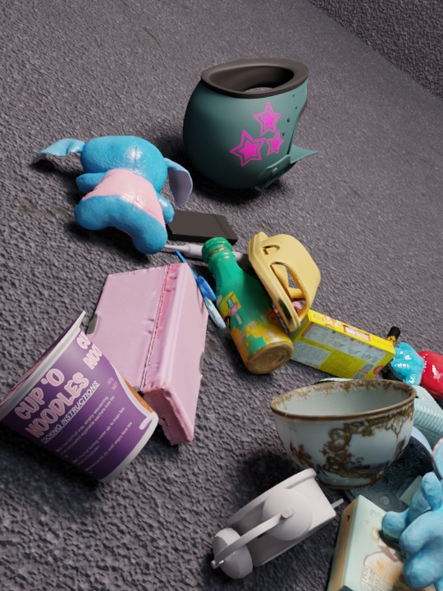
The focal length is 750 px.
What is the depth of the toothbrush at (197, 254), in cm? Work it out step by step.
Opposite edges: (163, 249), (248, 260)
Actual size parallel to the image plane ≈ 12.8 cm
Size in pixels = √((248 - 163)² + (260 - 249)²) = 86 px
Distance = focal length × actual size / size in pixels = 750 × 12.8 / 86 = 111.6 cm
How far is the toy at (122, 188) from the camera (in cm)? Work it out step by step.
Opposite edges: (37, 153), (172, 220)
Actual size parallel to the image plane ≈ 20.9 cm
Size in pixels = √((172 - 37)² + (220 - 153)²) = 151 px
Distance = focal length × actual size / size in pixels = 750 × 20.9 / 151 = 103.8 cm
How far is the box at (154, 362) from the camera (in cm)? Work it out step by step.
Opposite edges: (185, 263), (166, 437)
Actual size parallel to the image plane ≈ 20.5 cm
Size in pixels = √((185 - 166)² + (437 - 263)²) = 175 px
Distance = focal length × actual size / size in pixels = 750 × 20.5 / 175 = 87.9 cm
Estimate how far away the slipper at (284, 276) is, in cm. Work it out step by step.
Opposite edges: (259, 232), (306, 318)
Actual size parallel to the image plane ≈ 14.0 cm
Size in pixels = √((306 - 259)² + (318 - 232)²) = 98 px
Distance = focal length × actual size / size in pixels = 750 × 14.0 / 98 = 107.1 cm
